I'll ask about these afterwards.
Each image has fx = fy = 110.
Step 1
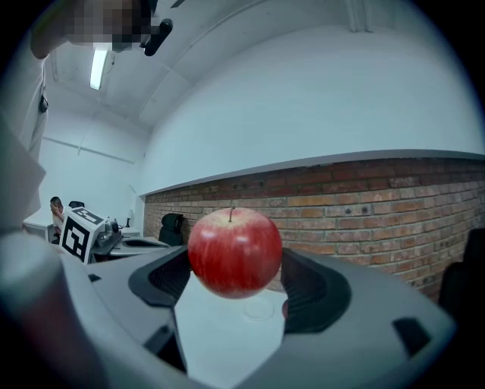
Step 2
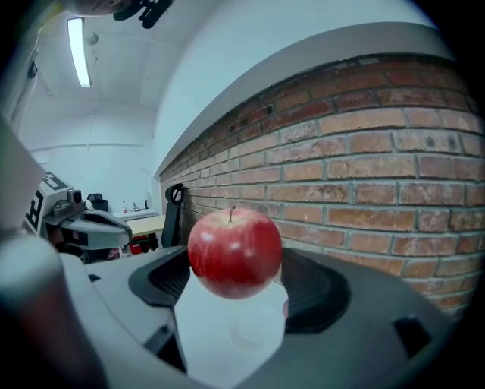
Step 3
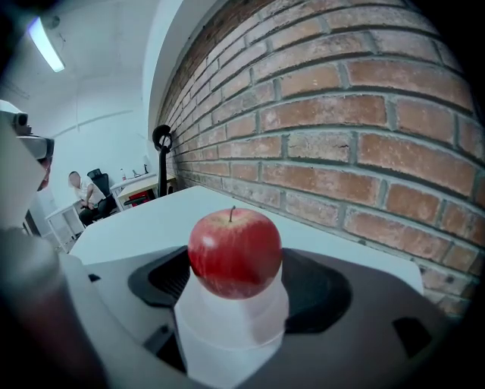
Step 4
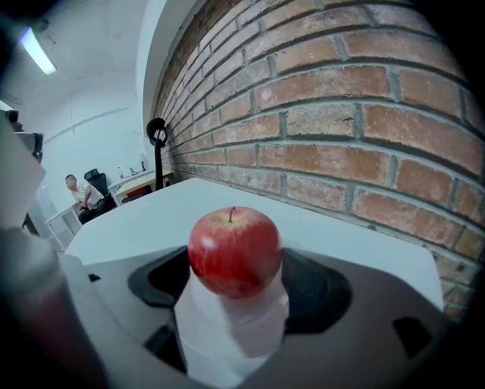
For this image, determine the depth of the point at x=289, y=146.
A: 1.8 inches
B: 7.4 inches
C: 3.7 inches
B
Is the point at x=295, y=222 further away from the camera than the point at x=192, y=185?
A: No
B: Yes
A
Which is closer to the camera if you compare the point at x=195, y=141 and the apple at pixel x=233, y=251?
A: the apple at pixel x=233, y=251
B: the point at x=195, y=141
A
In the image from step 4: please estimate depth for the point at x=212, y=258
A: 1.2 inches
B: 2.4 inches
B
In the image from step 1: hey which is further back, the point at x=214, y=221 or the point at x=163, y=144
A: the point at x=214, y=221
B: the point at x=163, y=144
B
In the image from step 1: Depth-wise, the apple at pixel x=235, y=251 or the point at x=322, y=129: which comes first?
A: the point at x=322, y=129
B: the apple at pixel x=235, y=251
B
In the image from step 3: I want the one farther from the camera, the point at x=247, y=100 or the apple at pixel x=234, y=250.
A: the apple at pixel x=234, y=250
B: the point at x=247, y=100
B
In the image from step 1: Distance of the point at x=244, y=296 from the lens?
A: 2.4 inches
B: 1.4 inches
A
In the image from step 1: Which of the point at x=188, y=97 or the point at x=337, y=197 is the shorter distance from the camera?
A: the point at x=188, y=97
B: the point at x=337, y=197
B
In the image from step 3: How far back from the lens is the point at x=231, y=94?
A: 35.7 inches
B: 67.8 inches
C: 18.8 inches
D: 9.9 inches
D
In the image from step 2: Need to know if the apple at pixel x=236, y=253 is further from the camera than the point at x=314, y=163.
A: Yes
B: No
B
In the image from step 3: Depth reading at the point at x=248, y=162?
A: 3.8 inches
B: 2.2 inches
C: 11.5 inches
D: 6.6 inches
C
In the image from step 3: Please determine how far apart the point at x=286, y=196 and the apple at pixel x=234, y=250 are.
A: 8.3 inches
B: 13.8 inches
A
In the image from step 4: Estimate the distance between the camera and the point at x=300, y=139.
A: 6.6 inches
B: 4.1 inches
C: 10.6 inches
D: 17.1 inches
A
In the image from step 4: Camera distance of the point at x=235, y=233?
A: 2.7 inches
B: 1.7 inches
A
